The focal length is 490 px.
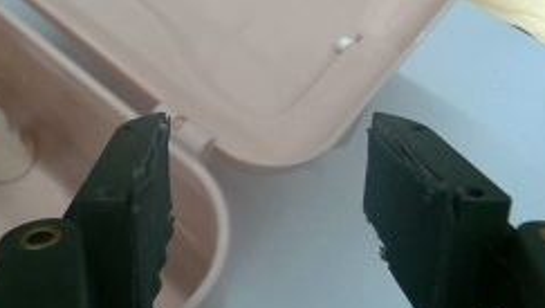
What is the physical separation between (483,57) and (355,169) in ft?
0.372

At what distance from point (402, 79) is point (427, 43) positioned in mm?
32

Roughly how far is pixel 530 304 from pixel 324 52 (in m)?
0.147

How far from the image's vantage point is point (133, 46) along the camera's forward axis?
183 millimetres

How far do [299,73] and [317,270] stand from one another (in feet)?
0.367

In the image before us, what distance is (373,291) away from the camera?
25.5 centimetres

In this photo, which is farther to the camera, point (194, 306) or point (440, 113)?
point (440, 113)

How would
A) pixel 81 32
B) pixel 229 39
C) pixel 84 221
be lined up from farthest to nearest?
pixel 229 39, pixel 81 32, pixel 84 221

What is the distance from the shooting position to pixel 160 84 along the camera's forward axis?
17.0cm

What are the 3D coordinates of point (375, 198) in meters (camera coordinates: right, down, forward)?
(0.019, 0.008, 0.095)

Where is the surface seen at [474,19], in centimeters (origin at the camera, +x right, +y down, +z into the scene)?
(13.0, -8.7, 32.2)

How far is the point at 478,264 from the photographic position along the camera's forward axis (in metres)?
0.076

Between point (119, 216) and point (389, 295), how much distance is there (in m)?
0.210

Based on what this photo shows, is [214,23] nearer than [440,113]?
Yes

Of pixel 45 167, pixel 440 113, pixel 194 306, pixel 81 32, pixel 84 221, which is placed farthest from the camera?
pixel 440 113

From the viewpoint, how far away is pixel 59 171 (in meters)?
0.265

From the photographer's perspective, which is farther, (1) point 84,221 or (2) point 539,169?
(2) point 539,169

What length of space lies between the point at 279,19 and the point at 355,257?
129 millimetres

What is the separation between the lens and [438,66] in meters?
0.307

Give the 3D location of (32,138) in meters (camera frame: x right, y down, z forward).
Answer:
(-0.140, -0.009, 0.272)

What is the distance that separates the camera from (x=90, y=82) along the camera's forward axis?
148 mm

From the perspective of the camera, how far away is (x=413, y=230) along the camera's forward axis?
3.26 inches

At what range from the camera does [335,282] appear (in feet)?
0.836
